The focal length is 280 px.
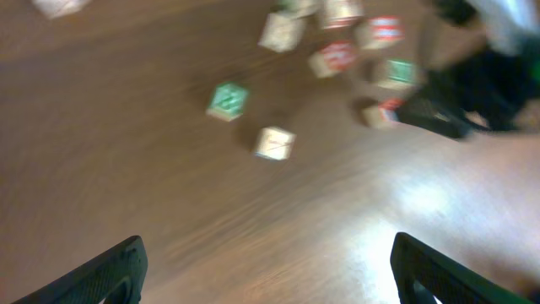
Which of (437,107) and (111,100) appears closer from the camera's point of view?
(437,107)

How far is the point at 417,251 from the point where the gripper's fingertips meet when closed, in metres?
0.047

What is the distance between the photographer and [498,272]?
1.412ft

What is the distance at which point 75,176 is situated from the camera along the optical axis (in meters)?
0.285

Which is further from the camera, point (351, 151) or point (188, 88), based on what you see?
point (351, 151)

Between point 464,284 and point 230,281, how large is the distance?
30.0 centimetres

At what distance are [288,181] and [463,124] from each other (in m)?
0.191

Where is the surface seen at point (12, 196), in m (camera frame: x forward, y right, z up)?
(0.271, -0.258, -0.044)

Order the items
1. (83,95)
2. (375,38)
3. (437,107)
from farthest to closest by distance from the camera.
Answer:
(375,38)
(83,95)
(437,107)

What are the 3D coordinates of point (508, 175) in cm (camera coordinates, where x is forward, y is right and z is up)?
(44.3, 38.9, -3.7)

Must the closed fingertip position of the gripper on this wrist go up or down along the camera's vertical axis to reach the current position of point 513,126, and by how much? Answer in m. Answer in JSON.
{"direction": "up", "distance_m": 0.055}

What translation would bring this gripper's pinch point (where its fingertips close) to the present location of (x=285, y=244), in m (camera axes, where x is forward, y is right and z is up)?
(0.246, 0.020, -0.080)

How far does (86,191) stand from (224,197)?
5.75 inches

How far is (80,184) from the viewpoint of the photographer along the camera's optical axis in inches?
11.27

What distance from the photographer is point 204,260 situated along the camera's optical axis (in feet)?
1.034

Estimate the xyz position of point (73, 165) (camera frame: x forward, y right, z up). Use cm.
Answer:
(28.5, -20.7, -1.4)

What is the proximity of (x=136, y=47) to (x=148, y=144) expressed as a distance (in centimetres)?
11.0

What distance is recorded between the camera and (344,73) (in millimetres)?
372

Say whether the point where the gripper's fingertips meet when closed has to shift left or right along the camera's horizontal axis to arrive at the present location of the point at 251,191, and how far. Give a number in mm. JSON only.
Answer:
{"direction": "left", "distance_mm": 22}

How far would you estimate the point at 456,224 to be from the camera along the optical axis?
1.351 ft

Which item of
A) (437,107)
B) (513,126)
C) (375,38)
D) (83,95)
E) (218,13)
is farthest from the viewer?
(375,38)

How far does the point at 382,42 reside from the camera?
1.192 feet

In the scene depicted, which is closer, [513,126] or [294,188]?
[513,126]

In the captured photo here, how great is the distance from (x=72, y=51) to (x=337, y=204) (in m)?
0.354

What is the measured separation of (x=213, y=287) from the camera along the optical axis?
0.317 m

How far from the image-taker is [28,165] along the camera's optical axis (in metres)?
0.275

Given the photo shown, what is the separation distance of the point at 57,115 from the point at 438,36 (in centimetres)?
51.8
